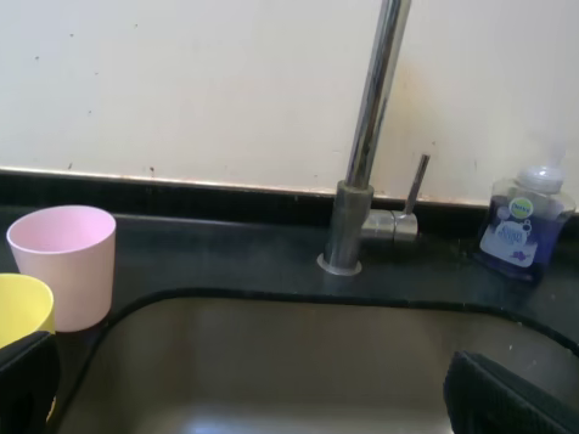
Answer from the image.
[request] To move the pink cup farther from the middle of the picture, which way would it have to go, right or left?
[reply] left
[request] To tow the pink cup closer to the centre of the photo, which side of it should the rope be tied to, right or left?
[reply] right
